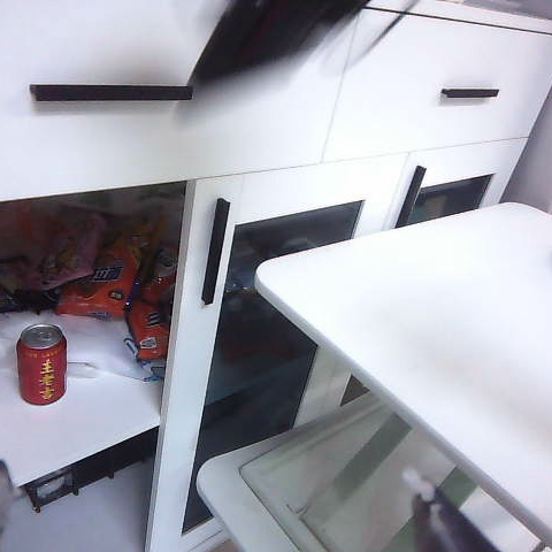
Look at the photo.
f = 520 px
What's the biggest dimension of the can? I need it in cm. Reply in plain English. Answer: I'd say 12.1 centimeters.
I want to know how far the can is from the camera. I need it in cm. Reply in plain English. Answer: Approximately 73.8 centimeters.
